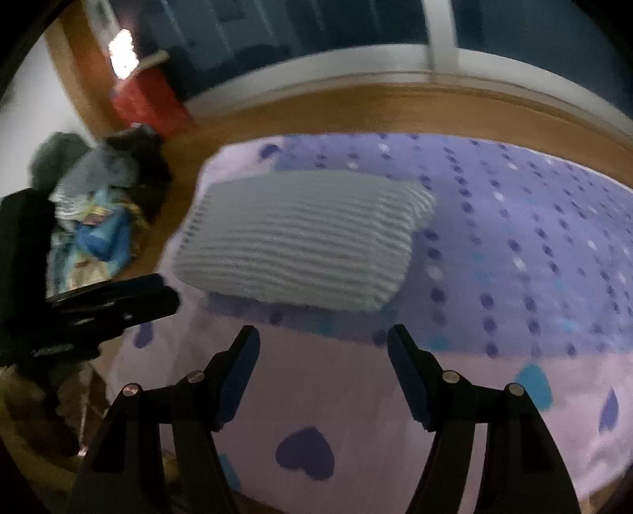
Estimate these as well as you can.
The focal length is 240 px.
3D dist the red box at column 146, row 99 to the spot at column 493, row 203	23.5 inches
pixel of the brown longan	no brown longan in this image
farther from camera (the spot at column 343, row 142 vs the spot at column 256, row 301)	the spot at column 343, row 142
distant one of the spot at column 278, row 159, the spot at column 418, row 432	the spot at column 278, row 159
